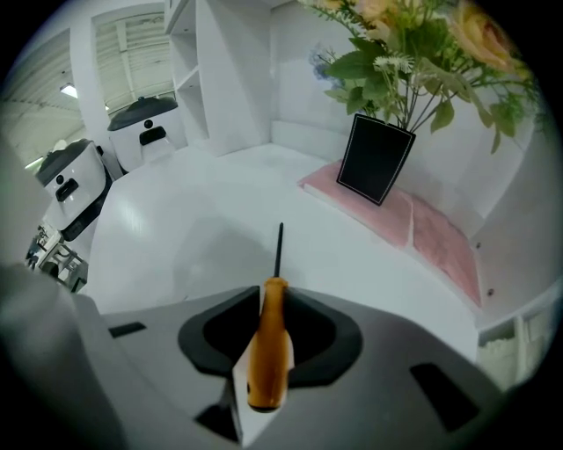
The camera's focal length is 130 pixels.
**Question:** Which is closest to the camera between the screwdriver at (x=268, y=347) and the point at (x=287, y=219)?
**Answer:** It's the screwdriver at (x=268, y=347).

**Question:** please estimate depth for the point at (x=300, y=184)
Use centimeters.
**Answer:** Looks like 24.0 cm.

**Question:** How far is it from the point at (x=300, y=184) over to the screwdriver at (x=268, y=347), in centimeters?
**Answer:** My estimate is 24.0 cm.

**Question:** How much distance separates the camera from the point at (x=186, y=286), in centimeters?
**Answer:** Somewhere near 11.5 cm.

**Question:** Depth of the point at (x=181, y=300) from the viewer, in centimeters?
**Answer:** About 10.4 cm.

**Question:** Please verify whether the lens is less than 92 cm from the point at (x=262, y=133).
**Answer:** Yes

